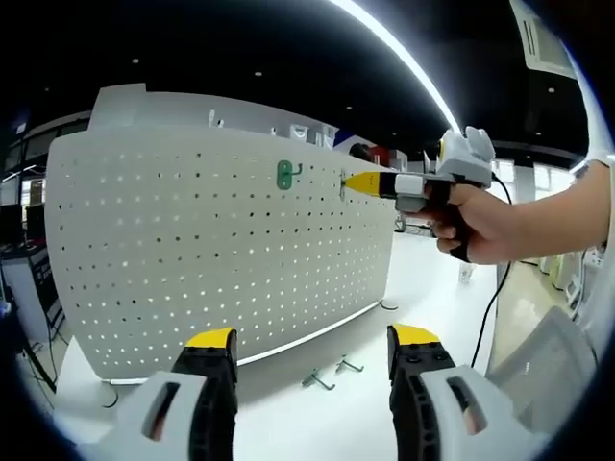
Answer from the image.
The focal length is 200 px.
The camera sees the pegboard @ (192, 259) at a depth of 22.8 cm.
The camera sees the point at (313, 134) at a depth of 264.4 cm.
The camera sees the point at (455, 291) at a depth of 58.6 cm.
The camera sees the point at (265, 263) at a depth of 29.8 cm.
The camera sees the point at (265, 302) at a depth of 30.9 cm.
